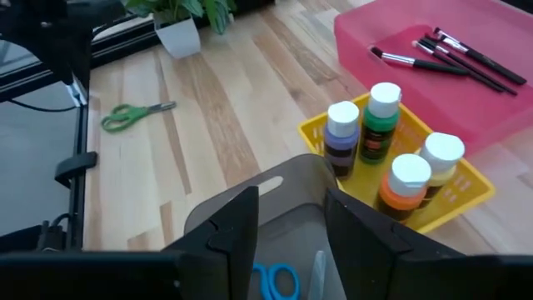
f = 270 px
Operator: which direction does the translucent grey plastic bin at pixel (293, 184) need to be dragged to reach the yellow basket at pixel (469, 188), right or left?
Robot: Right
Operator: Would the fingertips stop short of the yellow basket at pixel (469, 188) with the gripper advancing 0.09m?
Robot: Yes
